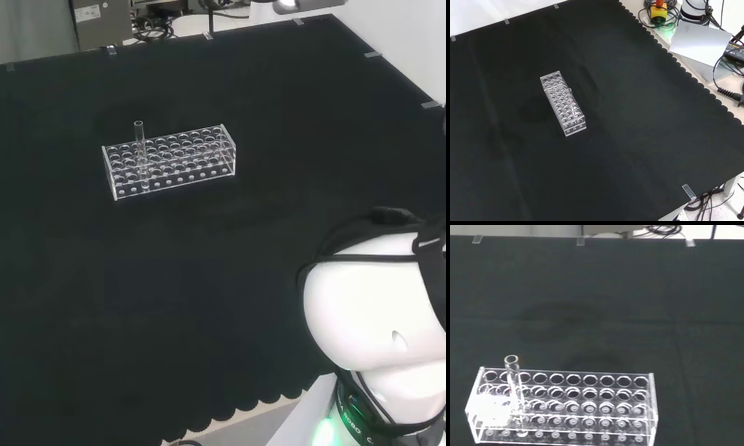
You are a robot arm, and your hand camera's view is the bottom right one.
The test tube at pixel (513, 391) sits 51cm from the camera.
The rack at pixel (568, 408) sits 55cm from the camera.
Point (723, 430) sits 59cm from the camera.
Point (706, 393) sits 64cm from the camera.
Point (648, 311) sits 80cm from the camera.
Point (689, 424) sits 59cm from the camera.
